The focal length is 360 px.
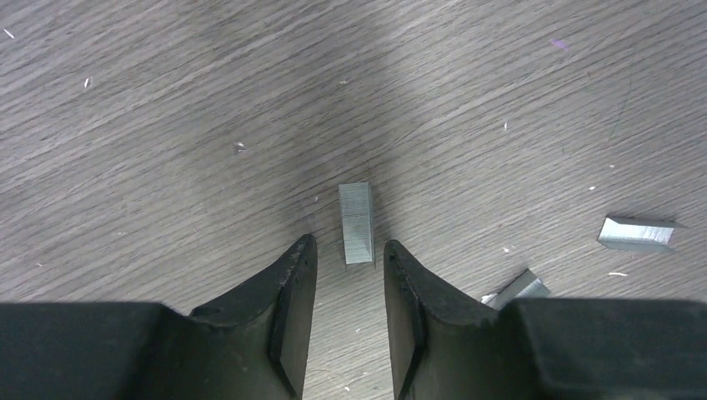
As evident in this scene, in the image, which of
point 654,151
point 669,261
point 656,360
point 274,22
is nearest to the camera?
point 656,360

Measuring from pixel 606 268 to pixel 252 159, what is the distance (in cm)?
17.0

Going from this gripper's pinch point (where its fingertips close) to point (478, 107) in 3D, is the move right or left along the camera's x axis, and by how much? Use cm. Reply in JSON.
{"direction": "right", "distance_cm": 5.0}

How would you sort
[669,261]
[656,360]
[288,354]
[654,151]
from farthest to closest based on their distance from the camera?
[669,261] > [654,151] > [288,354] > [656,360]

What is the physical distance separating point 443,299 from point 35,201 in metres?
0.153

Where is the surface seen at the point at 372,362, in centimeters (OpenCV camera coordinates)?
(0.9, 8.0, 17.8)

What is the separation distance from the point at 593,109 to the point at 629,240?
0.223ft

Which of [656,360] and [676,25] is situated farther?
[676,25]

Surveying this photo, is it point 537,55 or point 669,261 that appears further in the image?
point 669,261

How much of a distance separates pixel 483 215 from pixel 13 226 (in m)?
0.188

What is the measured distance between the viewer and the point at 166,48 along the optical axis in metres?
0.122

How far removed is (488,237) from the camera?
0.520ft

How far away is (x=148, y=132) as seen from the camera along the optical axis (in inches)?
5.14

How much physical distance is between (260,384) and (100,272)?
0.400 ft

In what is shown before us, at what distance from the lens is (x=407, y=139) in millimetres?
140

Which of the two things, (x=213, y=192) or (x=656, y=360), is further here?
(x=213, y=192)

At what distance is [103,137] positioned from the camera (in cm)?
13.0

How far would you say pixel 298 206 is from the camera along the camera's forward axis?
0.146 metres

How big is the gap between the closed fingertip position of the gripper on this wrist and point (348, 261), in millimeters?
10

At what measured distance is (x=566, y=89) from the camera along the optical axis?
0.139 m

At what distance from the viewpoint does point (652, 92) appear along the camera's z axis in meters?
0.142

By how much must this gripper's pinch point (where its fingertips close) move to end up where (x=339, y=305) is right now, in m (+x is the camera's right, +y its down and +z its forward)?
(-0.004, 0.029, 0.014)

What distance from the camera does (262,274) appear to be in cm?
10.0

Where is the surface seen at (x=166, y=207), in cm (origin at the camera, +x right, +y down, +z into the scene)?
(-7.4, 0.2, 14.1)

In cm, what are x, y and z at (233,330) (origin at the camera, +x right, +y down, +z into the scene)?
(-1.6, 1.7, 4.8)

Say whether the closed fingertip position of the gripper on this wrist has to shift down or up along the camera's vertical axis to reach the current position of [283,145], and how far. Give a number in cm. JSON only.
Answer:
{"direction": "up", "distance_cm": 3.9}
